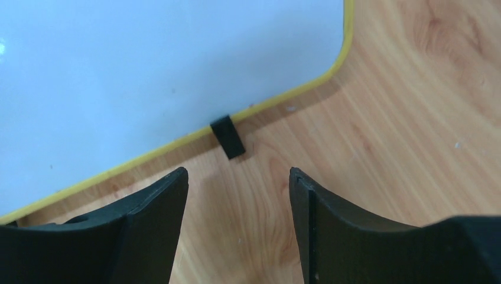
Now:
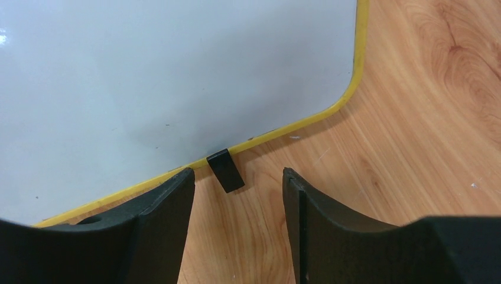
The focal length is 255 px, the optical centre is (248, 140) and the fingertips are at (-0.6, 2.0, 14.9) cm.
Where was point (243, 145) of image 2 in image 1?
[243, 113]
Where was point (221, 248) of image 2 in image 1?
[225, 213]
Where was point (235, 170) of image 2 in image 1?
[236, 138]
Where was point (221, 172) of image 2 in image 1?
[224, 139]
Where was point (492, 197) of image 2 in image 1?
[475, 157]
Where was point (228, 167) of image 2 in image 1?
[230, 134]
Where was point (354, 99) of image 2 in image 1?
[344, 71]
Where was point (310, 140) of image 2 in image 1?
[306, 112]
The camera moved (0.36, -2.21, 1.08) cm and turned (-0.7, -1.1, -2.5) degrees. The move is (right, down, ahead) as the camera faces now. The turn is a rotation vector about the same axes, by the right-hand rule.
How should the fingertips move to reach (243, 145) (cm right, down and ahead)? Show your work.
Same point in image 1: (243, 113)
Lens distortion: small
Without the rotation = (243, 113) rotated by (0.7, 1.1, 2.5) degrees = (249, 110)
Parallax in y = 110 − 145 = -35 px
Pixels from centre = 110 − 140 = -30 px
Depth = (focal length × move down − pixels from centre × move ahead) / parallax = (255 × (-2.21) − (-30) × 1.08) / (-35) = (-563.55 − (-32.4)) / (-35) = -531.15 / (-35) = 15.2 cm
Right of the camera = (x − centre x) × depth / focal length = (243 − 248) × 15.2 / 255 = -0.3 cm
Down from the camera = (y − centre y) × depth / focal length = (145 − 140) × 15.2 / 255 = 0.3 cm
From the fingertips = (right, down, depth) − fingertips = (-0.3, 0.3, 15.2) − (-0.6, 2.0, 14.9) = (0.3, -1.7, 0.3) cm
Between the fingers? maybe
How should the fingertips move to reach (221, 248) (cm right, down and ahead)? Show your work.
Same point in image 1: (225, 213)
Lens distortion: small
Without the rotation = (225, 213) rotated by (0.7, 1.1, 2.5) degrees = (227, 209)
Parallax in y = 209 − 248 = -39 px
Pixels from centre = 209 − 140 = 69 px
Depth = (focal length × move down − pixels from centre × move ahead) / parallax = (255 × (-2.21) − 69 × 1.08) / (-39) = (-563.55 − 74.52) / (-39) = -638.07 / (-39) = 16.4 cm
Right of the camera = (x − centre x) × depth / focal length = (221 − 248) × 16.4 / 255 = -1.7 cm
Down from the camera = (y − centre y) × depth / focal length = (248 − 140) × 16.4 / 255 = 6.9 cm
From the fingertips = (right, down, depth) − fingertips = (-1.7, 6.9, 16.4) − (-0.6, 2.0, 14.9) = (-1.1, 4.9, 1.5) cm
Between the fingers? no
